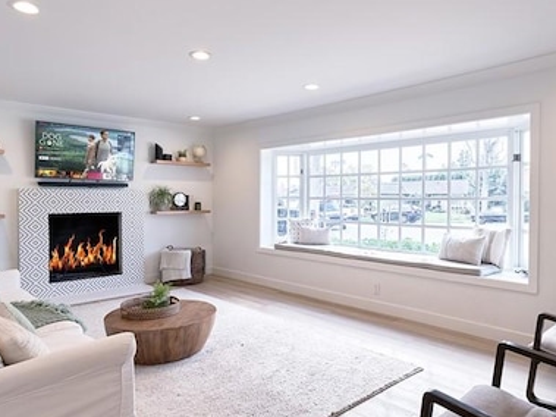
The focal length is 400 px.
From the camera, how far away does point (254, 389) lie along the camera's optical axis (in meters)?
2.62

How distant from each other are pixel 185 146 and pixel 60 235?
6.98ft

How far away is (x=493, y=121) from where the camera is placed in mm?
3609

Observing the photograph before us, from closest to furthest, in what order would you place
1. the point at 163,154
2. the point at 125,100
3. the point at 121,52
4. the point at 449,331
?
the point at 121,52 < the point at 449,331 < the point at 125,100 < the point at 163,154

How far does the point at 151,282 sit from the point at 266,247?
1.73m

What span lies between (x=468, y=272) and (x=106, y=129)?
15.4 ft

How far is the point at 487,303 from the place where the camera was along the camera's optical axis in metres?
3.43

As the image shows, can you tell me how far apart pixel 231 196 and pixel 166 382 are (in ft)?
12.3

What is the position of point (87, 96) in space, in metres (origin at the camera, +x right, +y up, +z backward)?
(-2.05, 1.22, -4.42)

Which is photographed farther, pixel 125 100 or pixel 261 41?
pixel 125 100

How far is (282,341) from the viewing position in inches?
135

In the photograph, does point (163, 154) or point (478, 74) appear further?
point (163, 154)

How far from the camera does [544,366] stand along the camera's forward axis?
9.41 feet

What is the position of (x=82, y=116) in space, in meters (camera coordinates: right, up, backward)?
(-2.50, 1.19, -5.28)

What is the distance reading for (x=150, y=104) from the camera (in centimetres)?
484

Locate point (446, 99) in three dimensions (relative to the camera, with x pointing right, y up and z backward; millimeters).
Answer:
(1630, 1051, -3735)

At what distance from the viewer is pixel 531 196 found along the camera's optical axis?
10.5 feet

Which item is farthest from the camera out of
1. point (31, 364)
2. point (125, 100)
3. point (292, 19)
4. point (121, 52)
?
point (125, 100)

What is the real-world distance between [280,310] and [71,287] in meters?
2.71

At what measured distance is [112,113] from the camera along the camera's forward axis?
535cm

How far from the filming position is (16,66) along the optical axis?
3.45m

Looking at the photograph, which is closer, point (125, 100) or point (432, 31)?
point (432, 31)

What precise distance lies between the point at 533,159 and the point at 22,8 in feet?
12.3
